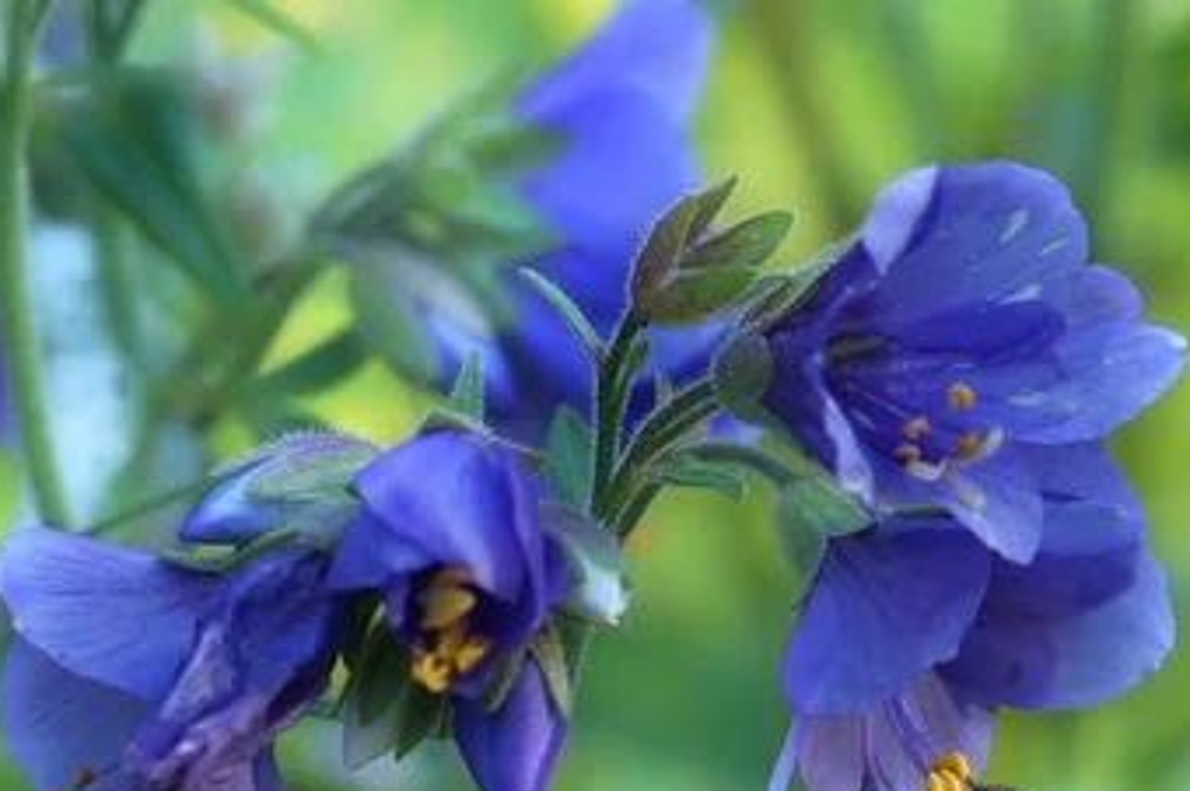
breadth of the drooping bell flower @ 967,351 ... 1.8 cm
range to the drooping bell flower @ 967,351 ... 19.1 cm
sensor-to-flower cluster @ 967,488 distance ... 18.5 cm
